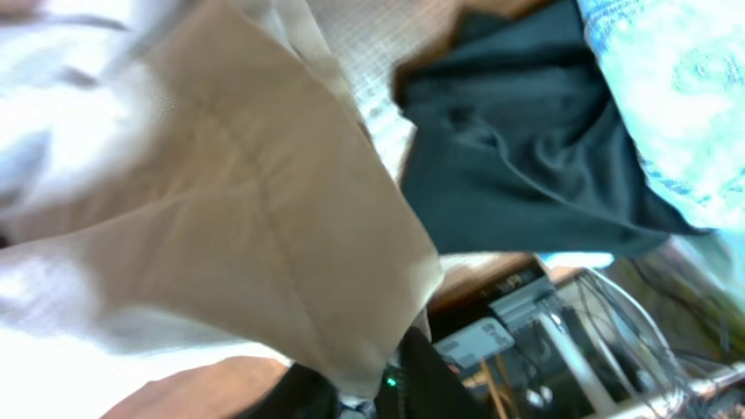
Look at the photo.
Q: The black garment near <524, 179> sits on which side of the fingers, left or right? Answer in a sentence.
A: Relative to my fingers, the black garment near <524, 179> is on my right.
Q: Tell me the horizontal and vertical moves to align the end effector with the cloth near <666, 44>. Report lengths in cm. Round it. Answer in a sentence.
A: The sideways and vertical offset from the gripper's axis to the cloth near <666, 44> is 11 cm to the right and 7 cm up.
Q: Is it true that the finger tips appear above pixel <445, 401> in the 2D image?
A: Yes.
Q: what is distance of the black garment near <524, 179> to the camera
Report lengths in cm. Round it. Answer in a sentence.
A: The black garment near <524, 179> lies at roughly 21 cm from the camera.
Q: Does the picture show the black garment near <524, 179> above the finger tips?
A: Yes.
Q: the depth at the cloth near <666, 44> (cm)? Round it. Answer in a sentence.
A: The distance from the camera to the cloth near <666, 44> is 14 cm.
